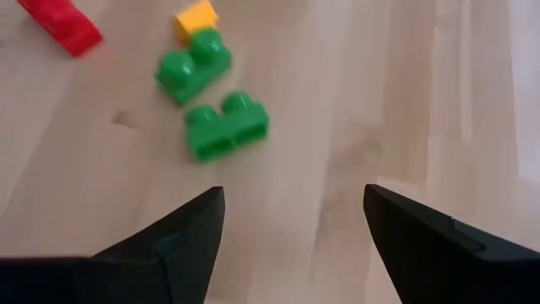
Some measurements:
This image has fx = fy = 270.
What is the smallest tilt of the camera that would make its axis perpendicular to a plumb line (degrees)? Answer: 72
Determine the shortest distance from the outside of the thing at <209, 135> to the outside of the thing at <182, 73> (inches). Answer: 0.6
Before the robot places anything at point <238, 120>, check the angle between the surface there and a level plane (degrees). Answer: 5
